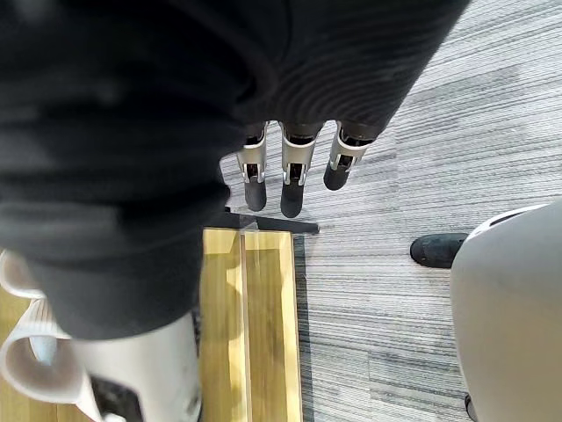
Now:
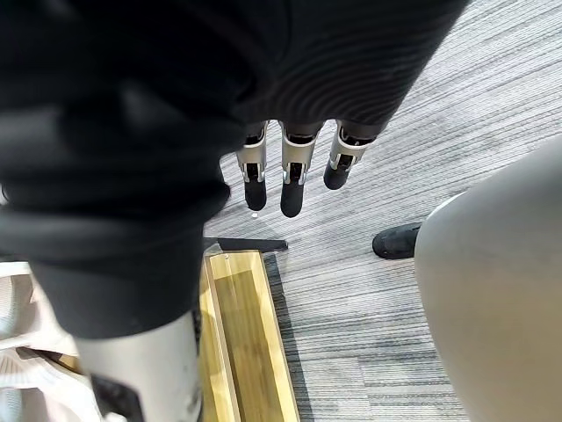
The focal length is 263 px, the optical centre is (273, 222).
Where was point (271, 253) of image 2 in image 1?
[301, 234]
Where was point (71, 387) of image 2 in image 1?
hidden
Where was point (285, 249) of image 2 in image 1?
[316, 233]
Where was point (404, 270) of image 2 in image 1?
[438, 280]
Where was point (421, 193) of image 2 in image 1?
[477, 204]
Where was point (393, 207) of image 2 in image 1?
[443, 212]
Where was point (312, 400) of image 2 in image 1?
[314, 380]
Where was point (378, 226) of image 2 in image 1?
[421, 229]
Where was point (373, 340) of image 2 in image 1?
[388, 340]
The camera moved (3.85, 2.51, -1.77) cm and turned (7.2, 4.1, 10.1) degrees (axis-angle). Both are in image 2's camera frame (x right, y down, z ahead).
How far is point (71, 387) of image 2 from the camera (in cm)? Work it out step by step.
In image 1: hidden, so can't triangulate
Depth ~ 26.5 cm
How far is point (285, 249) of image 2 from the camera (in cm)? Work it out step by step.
In image 1: (316, 233)
Lens distortion: small
Corrected for the turn = (316, 233) rotated by (-7.2, -4.1, -10.1) degrees = (301, 260)
Disparity in x = 301 - 285 = 16 px
Pixels from centre = 301 - 273 = 28 px
Depth = (focal length * move right - pixels from centre * move ahead) / disparity = (263 * 3.85 - 28 * (-1.77)) / 16 = (1012.55 - (-49.56)) / 16 = 1062.11 / 16 = 66.4 cm
